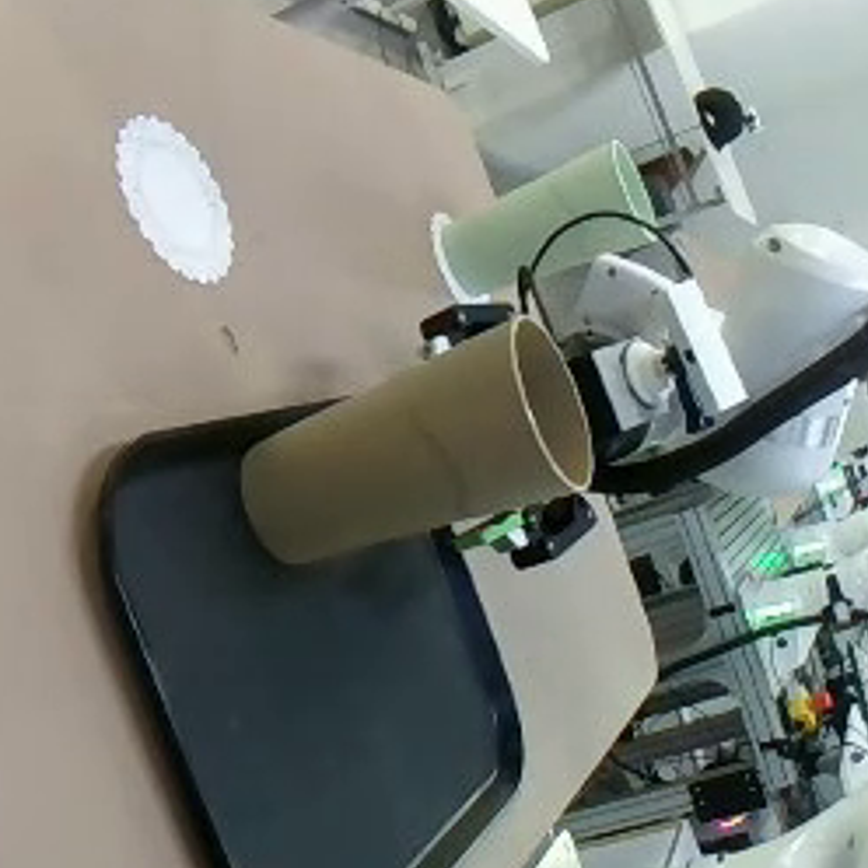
1. How far does the tan cup seen at (474, 435) sit from the black tray seen at (334, 698) (cm)? Round it. Just the number.
17
2. Depth-wise, which is further back, the tan cup seen at (474, 435) or the black tray seen at (334, 698)?
black tray
3. What's the real length of the tan cup seen at (474, 435), longest dimension (cm)? Round it. Just the number.
17
4. How much jaw opening does the tan cup seen at (474, 435) require (cm)? Round it. Just the number.
7
